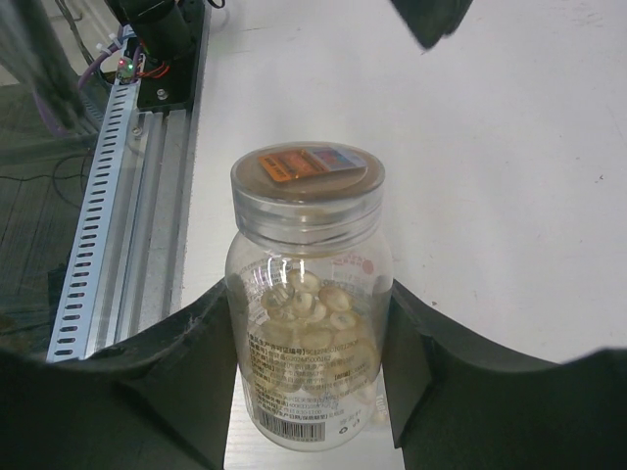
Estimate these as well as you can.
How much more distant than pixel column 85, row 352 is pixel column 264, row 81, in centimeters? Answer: Looks like 11.3 centimeters.
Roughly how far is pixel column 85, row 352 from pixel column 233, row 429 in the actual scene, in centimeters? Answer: I'd say 16.1 centimeters.
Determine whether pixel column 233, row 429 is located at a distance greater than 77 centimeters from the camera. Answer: no
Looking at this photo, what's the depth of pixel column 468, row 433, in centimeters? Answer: The camera is 6.4 centimeters from pixel column 468, row 433.
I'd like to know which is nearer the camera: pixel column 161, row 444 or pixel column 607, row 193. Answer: Looks like pixel column 161, row 444.
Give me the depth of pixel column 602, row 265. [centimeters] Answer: Its depth is about 32.7 centimeters.
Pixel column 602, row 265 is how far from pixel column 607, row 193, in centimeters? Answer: About 7.6 centimeters, straight-line.
